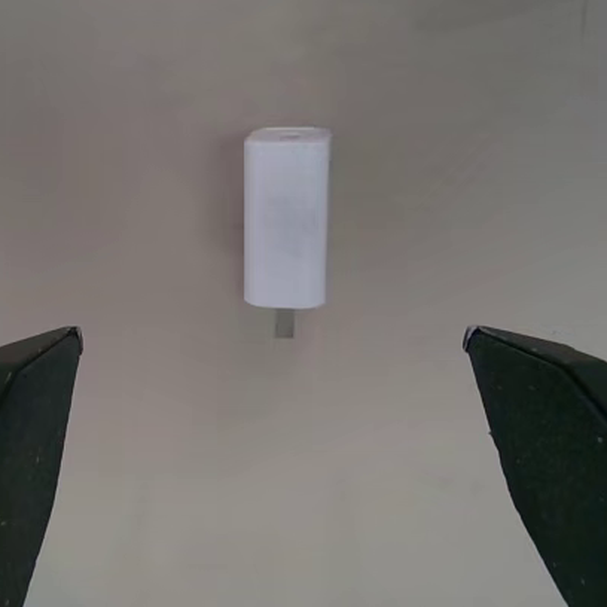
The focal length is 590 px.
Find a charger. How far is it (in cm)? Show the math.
Location: (289, 216)
Endpoints: (244, 232), (326, 232)
Size in the image = 326 − 244 = 82 px
True size ≈ 2.3 cm
Depth = focal length × true size ÷ size in the image = 590 × 2.3 ÷ 82 = 16.5 cm
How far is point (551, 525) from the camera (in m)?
0.077
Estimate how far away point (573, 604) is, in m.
0.073
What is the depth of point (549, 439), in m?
0.077
